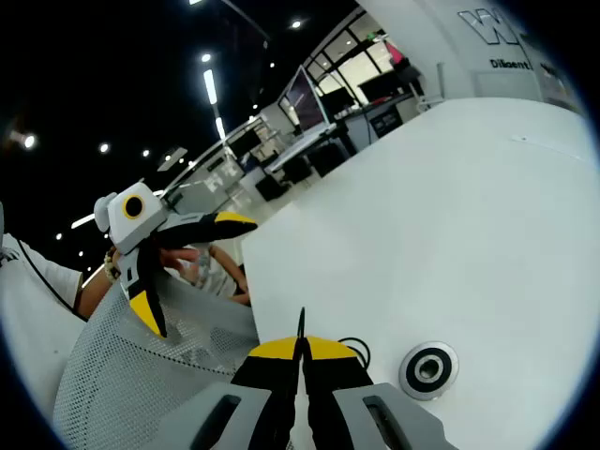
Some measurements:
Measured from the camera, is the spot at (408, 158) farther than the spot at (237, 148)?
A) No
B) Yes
A
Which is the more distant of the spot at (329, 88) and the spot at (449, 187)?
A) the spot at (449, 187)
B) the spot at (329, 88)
B
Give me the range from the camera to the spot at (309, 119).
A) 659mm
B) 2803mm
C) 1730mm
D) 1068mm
A
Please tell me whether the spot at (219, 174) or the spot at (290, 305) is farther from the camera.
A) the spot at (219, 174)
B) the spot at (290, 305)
A
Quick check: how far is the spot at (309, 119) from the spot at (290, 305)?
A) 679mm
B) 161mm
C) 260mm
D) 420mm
A
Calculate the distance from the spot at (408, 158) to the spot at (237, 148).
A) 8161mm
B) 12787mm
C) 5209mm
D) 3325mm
D
